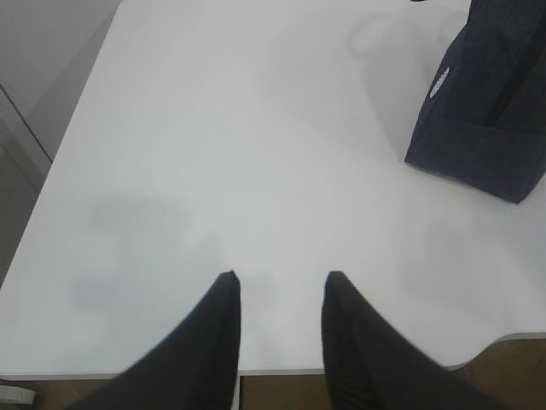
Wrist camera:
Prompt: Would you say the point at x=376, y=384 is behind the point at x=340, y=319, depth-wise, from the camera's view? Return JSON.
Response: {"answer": false}

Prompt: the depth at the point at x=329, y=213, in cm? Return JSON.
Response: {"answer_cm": 32.7}

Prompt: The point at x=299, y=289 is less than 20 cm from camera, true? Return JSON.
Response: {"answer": false}

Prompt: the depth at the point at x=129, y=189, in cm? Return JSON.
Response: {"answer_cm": 34.7}

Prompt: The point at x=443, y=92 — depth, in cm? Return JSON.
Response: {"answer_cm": 28.8}

